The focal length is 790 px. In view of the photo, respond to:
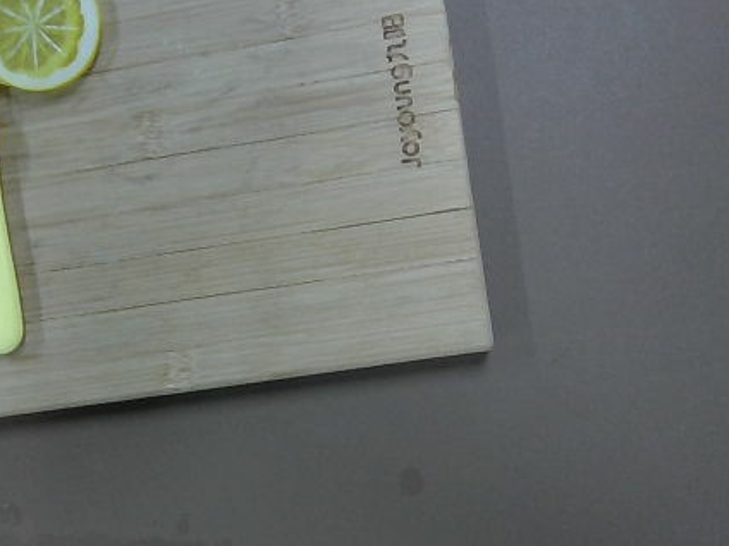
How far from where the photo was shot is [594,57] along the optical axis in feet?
1.218

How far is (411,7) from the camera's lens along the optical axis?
365 millimetres

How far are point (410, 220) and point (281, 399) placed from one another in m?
0.104

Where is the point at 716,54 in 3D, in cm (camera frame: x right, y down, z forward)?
(15.8, -9.8, 36.6)

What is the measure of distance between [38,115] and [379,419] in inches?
8.51

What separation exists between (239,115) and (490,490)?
207mm

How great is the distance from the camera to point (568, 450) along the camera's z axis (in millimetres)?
359

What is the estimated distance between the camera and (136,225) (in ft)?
1.212

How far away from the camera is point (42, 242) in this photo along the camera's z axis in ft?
1.224

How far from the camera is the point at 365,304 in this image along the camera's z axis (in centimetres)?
35.7

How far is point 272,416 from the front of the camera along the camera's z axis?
37.3cm

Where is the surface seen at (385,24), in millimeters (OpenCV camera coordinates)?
(10, -112, 365)

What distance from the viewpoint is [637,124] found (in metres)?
0.367

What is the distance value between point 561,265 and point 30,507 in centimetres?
28.0

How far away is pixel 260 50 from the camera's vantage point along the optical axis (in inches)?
14.57

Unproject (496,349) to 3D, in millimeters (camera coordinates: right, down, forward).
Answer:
(60, 35, 365)

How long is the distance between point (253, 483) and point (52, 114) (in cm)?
20.0

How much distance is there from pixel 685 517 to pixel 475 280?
0.141m
